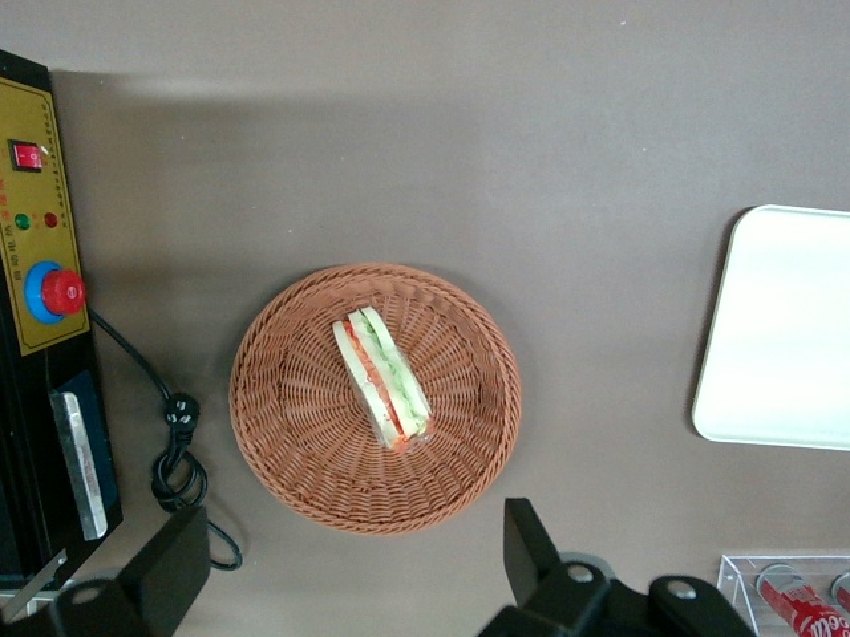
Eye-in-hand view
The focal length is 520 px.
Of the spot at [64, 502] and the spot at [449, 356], the spot at [449, 356] is lower.
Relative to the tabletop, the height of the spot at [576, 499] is 0.0 centimeters.
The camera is 54.4 centimeters above the tabletop.
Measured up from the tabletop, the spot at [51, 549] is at 14.1 centimeters.
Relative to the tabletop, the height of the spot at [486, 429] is 3.4 centimeters.
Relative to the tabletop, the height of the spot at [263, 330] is 5.4 centimeters.
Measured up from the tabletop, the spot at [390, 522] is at 5.3 centimeters.
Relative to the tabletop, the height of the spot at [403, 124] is 0.0 centimeters.
